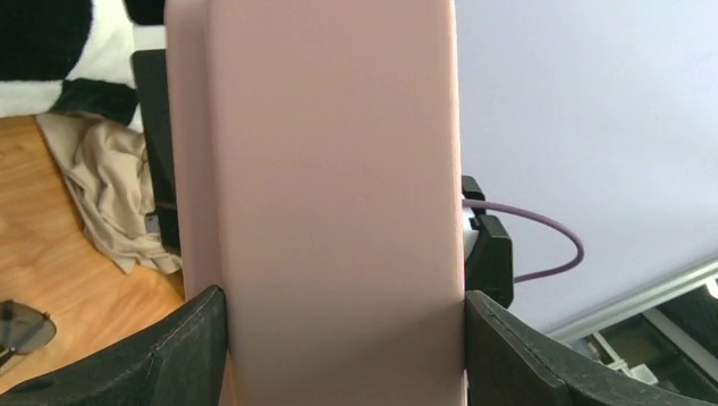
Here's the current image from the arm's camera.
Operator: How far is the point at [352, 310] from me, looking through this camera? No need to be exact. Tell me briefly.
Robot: About 0.12 metres from the camera.
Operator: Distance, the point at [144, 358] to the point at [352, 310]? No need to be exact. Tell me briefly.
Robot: They're about 0.06 metres apart.
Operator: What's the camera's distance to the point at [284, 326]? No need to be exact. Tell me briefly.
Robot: The depth is 0.12 metres.
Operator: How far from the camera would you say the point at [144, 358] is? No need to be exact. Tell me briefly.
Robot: Somewhere near 0.08 metres.
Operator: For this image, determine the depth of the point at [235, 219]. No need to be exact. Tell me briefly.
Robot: About 0.12 metres from the camera.
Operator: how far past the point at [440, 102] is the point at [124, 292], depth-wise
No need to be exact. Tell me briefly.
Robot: Roughly 0.45 metres.
